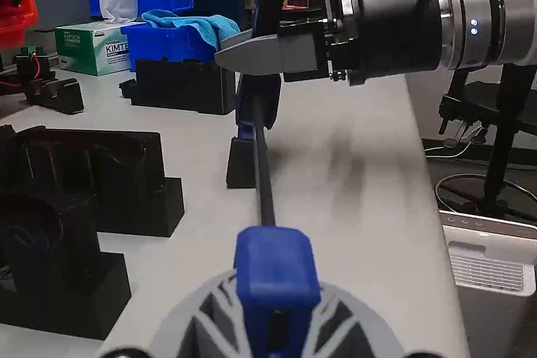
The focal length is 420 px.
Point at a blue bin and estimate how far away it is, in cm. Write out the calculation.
Pixel: (149, 43)
Edge pixels: (128, 48), (202, 39)
Size in the image = √((202 − 128)² + (48 − 39)²) = 75 px
Physical size ≈ 12.4 cm
Distance from the camera = focal length × physical size / size in the image = 420 × 12.4 / 75 = 69.4 cm
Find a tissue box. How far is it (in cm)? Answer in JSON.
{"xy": [90, 48], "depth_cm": 67.5}
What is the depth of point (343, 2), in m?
0.286
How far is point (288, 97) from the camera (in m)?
0.570
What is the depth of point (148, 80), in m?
0.510
